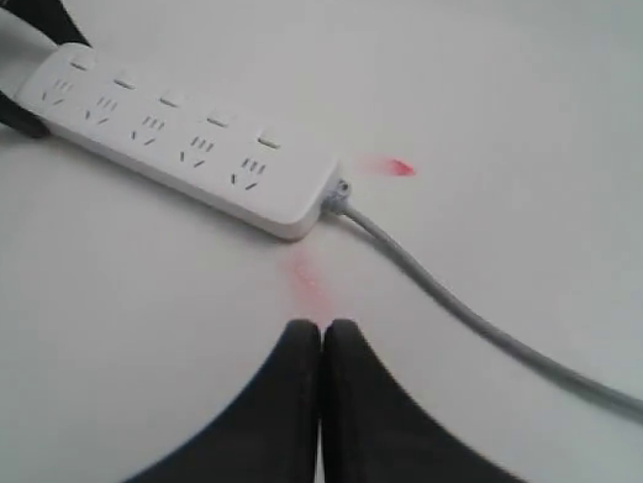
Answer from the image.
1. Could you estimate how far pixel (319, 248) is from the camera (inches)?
16.2 inches
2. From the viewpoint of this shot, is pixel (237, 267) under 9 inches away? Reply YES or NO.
NO
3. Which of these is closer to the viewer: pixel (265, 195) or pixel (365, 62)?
pixel (265, 195)
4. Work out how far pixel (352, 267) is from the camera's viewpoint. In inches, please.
15.9 inches
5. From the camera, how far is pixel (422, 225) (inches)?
16.3 inches
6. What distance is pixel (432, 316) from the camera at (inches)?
15.2 inches
